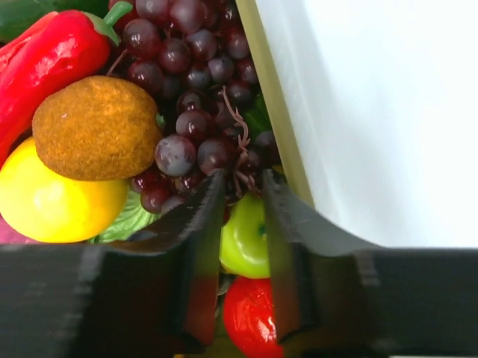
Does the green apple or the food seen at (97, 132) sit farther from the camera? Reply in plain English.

The green apple is the farther one.

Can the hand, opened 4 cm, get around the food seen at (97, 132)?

No

